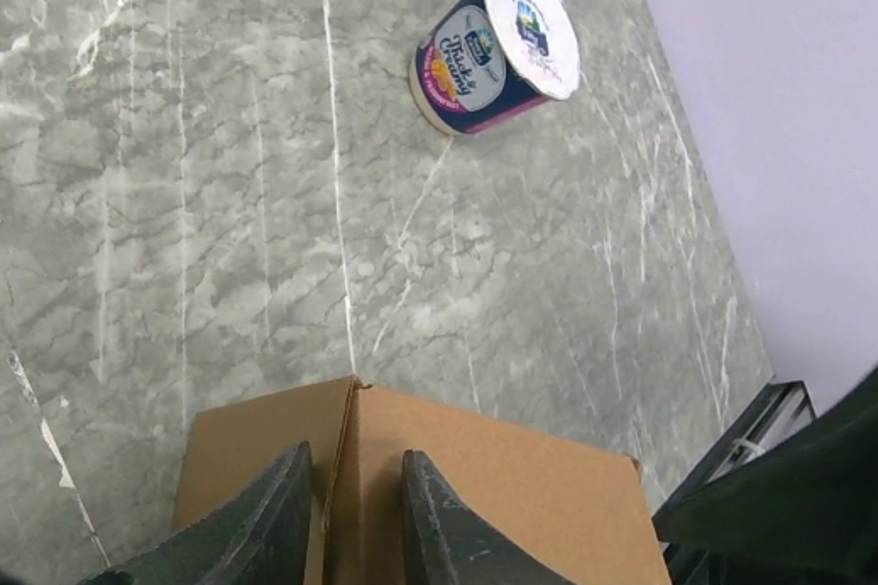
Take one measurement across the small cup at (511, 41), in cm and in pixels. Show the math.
True span ≈ 8.5 cm
Opposite edges: (410, 80), (567, 20)
Span in pixels = √((567 − 410)² + (80 − 20)²) = 168 px
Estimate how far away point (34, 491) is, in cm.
19.9
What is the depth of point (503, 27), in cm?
29.6
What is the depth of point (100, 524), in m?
0.210
